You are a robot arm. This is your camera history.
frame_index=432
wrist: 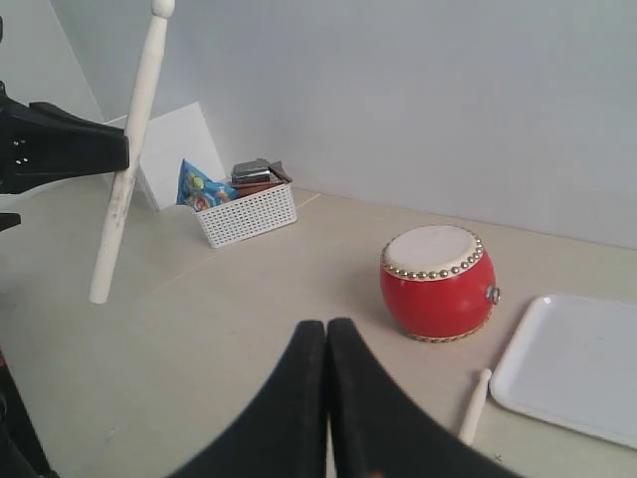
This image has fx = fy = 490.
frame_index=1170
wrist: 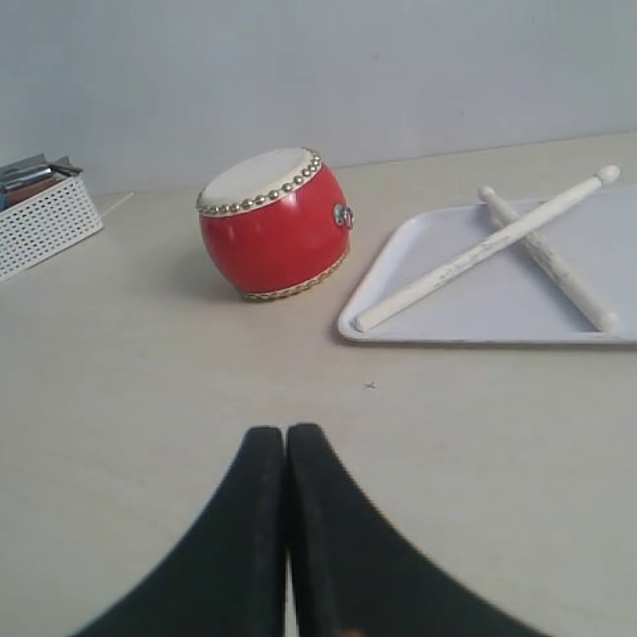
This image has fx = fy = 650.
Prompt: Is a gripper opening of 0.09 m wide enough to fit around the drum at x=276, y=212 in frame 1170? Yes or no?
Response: no

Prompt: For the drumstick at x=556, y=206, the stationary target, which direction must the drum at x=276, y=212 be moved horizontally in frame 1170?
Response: right

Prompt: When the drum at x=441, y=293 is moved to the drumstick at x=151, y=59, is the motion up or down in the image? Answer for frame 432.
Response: up

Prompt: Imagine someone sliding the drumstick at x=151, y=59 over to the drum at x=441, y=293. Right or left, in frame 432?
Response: right

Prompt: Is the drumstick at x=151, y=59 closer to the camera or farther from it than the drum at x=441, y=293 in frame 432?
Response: closer

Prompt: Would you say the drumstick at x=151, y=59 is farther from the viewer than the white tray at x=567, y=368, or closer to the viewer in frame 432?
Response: closer

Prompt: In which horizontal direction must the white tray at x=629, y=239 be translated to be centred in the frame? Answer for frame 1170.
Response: left

